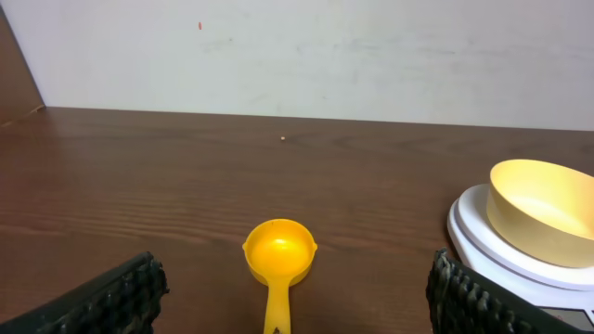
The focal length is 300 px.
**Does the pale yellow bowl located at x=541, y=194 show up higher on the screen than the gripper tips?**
Yes.

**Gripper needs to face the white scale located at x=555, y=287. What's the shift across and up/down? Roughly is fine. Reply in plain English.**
It needs 0.22 meters to the right and 0.13 meters down.

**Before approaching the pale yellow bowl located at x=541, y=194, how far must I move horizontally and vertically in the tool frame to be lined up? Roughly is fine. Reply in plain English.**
In the gripper's frame, pointing the fingers straight at the pale yellow bowl located at x=541, y=194 calls for a shift of 0.26 meters to the right and 0.09 meters down.

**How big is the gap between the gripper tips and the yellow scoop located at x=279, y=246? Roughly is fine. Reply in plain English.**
Looks like 0.21 meters.

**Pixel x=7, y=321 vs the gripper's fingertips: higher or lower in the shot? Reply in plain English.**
In the shot, pixel x=7, y=321 appears lower than the gripper's fingertips.

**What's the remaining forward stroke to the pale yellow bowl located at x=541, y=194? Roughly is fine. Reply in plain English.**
Around 0.20 meters forward.

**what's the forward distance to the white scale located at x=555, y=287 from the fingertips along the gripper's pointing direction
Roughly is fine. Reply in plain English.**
It's 0.11 meters.

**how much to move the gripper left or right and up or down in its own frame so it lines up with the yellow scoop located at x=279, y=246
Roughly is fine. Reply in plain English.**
In the gripper frame, pointing the fingers straight at the yellow scoop located at x=279, y=246 calls for a shift of 0.02 meters to the left and 0.13 meters down.

